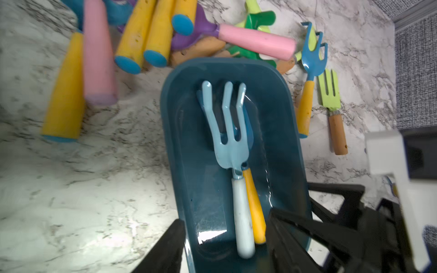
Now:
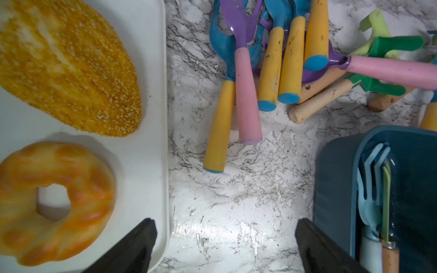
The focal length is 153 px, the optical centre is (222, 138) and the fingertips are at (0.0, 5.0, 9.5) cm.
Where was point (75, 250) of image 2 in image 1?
out of view
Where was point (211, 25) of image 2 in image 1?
out of view
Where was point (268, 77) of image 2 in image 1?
[128, 33]
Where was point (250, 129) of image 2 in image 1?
[93, 82]
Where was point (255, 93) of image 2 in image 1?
[109, 47]
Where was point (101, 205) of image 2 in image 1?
out of view
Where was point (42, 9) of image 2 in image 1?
out of view
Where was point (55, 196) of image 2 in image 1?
out of view
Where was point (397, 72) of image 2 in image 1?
[258, 41]
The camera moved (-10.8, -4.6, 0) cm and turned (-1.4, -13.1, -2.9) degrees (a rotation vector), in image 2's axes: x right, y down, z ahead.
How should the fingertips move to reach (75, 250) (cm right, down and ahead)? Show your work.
Match in image 1: out of view, so can't triangulate
Depth by eye: about 14.0 cm
Right of the camera: about -13.6 cm
Down from the camera: about 9.6 cm
From the fingertips = (right, down, depth) - fingertips = (-13.6, 9.6, 14.0) - (0.0, 5.0, 9.5) = (-13.6, 4.6, 4.5) cm
Between the fingers? no
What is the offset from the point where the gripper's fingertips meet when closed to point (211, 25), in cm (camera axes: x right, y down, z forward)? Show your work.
Match in image 1: out of view, so can't triangulate
Depth by eye: about 18.0 cm
Right of the camera: about -1.3 cm
Down from the camera: about -12.6 cm
From the fingertips = (right, down, depth) - fingertips = (-1.3, -12.6, 18.0) - (0.0, 5.0, 9.5) = (-1.3, -17.6, 8.5) cm
Between the fingers? no
